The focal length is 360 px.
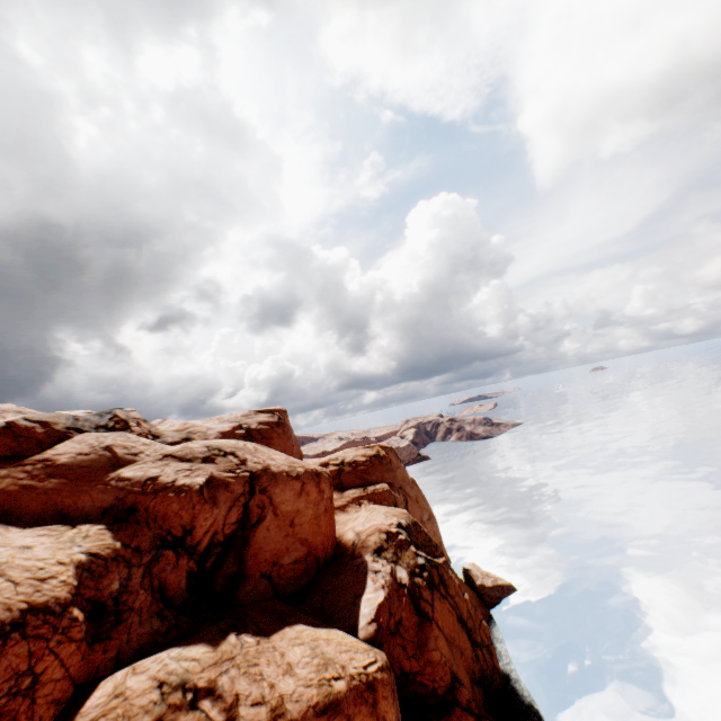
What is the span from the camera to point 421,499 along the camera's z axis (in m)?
54.7

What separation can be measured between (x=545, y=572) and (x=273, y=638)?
41.0m

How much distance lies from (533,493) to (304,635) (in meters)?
66.6

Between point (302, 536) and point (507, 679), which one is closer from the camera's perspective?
point (302, 536)

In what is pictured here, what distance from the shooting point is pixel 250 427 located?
121ft

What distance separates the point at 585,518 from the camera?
2275 inches

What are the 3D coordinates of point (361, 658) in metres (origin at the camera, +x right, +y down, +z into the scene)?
(0.03, 15.87, 19.20)

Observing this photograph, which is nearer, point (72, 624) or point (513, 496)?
point (72, 624)

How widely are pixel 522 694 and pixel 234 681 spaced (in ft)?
89.6

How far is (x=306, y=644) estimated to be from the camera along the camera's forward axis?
63.1 ft

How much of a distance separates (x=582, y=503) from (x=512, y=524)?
45.1 feet

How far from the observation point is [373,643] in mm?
21906

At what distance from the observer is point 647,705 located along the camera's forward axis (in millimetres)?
26984

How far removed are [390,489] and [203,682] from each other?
34.0m

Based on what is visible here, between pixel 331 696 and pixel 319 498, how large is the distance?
49.8ft

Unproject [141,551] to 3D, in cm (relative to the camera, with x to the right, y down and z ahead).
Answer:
(-1287, 1121, 2117)

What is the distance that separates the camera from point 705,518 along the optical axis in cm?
4969

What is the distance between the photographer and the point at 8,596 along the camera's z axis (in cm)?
1429

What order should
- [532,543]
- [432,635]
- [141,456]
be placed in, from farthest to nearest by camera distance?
[532,543]
[141,456]
[432,635]

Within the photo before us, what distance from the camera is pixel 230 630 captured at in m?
18.8

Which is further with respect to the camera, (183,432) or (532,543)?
(532,543)

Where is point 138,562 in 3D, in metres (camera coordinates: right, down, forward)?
(-12.68, 11.53, 20.55)

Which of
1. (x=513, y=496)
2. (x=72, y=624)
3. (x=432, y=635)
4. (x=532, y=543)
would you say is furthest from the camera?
(x=513, y=496)
